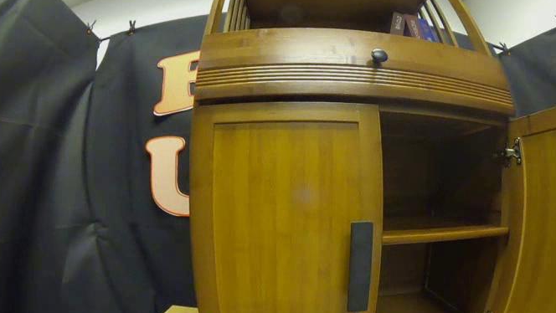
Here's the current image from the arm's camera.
Checking: how far is the black vertical handle @ [361, 266] from my camera right now (meters)? A rough figure will do.
~0.29 m

Give me the depth of the wooden shoe cabinet @ [350, 75]. (in meters) A rough figure will do.
~0.36 m

Hey, which is nearer the camera, the spot at [123, 240] or the spot at [495, 268]?
the spot at [495, 268]

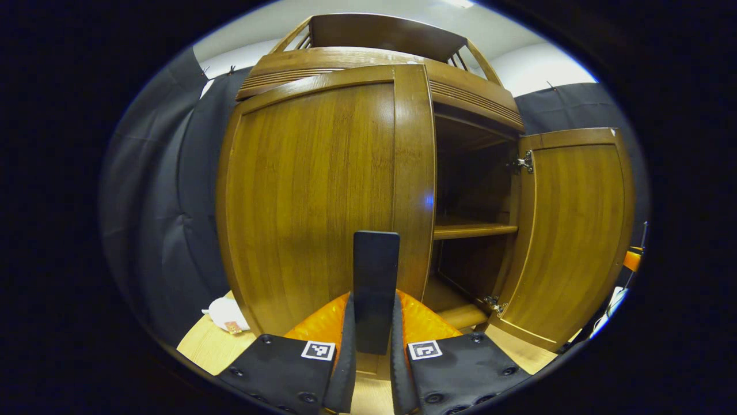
Checking: how far is the cabinet @ [368, 173] from my camera right now (meters)? A rough figure will do.
~0.15 m

Give me the depth of the shelf @ [472, 230]. (in meters) A rough figure will do.
~0.28 m

Hey, which is nearer the camera, the spot at [438, 309] or the spot at [249, 249]?
the spot at [249, 249]

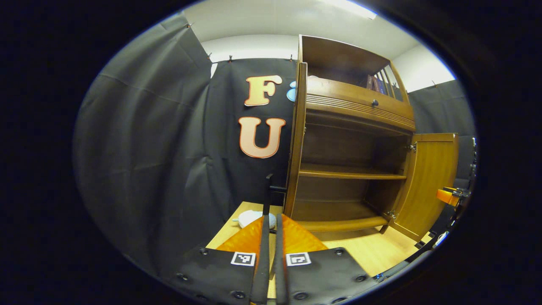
Checking: how far is the spot at [272, 56] from my camera right now (meters)? A rough figure will do.
~0.93 m

Give me the depth of the spot at [360, 99]. (in meters) A rough figure will do.
~0.35 m

Hey, which is nearer the camera, the spot at [181, 112] or the spot at [272, 98]?
the spot at [181, 112]

